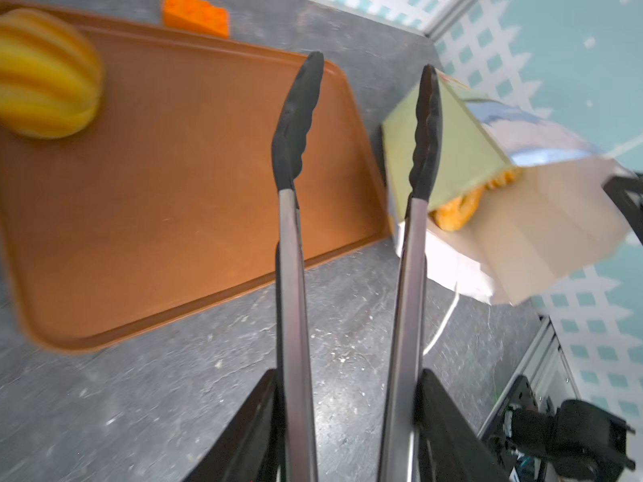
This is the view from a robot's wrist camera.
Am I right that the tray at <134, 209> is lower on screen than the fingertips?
No.
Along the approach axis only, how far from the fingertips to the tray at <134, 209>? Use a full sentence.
The fingertips would draw even with the tray at <134, 209> after a forward move of 16.0 cm.
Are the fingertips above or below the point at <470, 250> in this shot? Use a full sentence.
The fingertips appear below the point at <470, 250> in the shot.
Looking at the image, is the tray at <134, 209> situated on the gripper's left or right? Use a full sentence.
The tray at <134, 209> is positioned to the gripper's left.
